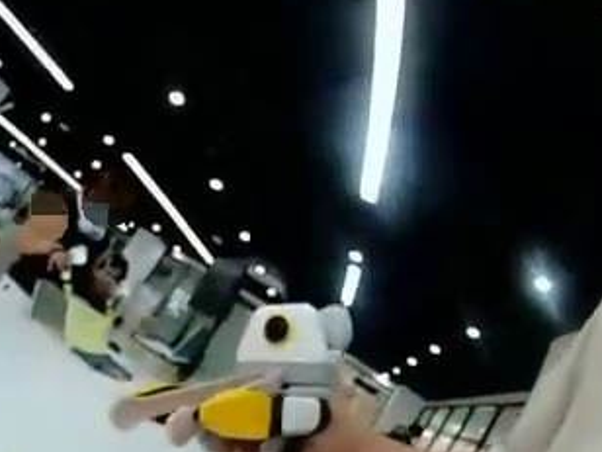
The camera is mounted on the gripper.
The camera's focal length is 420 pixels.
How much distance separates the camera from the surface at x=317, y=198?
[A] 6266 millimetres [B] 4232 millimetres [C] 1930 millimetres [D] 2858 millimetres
[B]

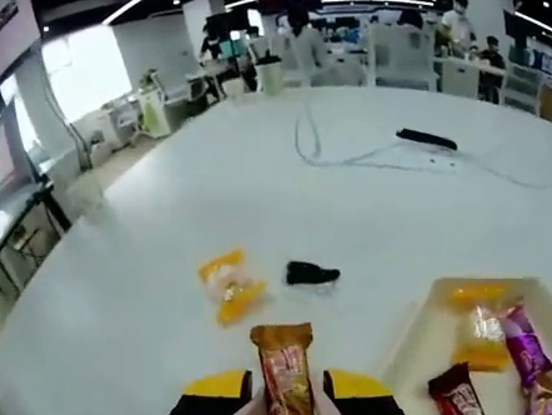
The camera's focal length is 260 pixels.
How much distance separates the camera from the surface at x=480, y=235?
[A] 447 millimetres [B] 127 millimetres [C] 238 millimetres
[C]

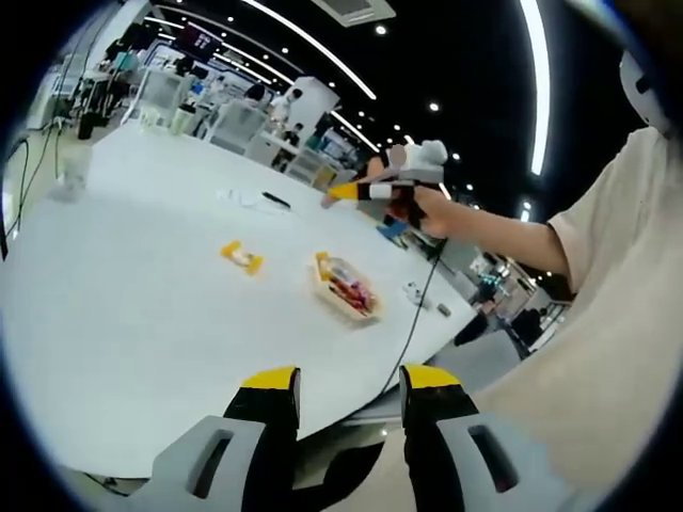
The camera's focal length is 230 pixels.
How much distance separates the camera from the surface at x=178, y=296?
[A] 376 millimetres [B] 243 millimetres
[B]

